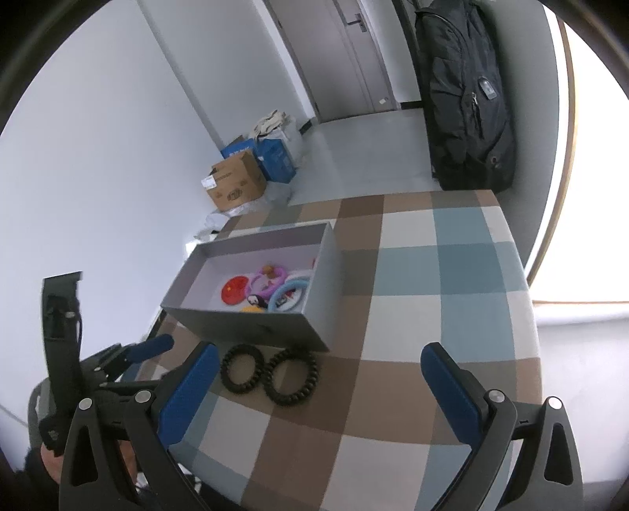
**Question:** Of the checked tablecloth at (408, 275) and point (394, 212), which one is farther from the camera?
**Answer:** point (394, 212)

**Question:** Which one's nearer, point (518, 204) or point (486, 399)?
**Answer:** Point (486, 399) is closer.

**Question:** Can you tell how far point (422, 324) is from the camera?
**Answer:** Approximately 18.4 cm.

